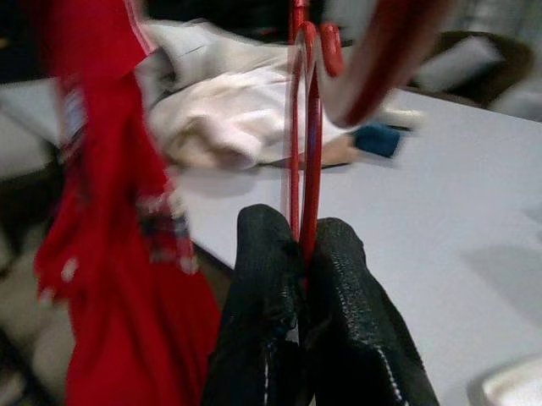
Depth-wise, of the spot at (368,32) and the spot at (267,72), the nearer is the spot at (368,32).
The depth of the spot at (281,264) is 69 millimetres.
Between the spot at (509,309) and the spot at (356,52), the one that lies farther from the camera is the spot at (509,309).
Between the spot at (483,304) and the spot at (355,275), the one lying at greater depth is the spot at (483,304).
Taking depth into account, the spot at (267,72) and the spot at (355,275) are 470 millimetres apart.
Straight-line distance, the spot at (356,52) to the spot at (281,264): 44 millimetres.
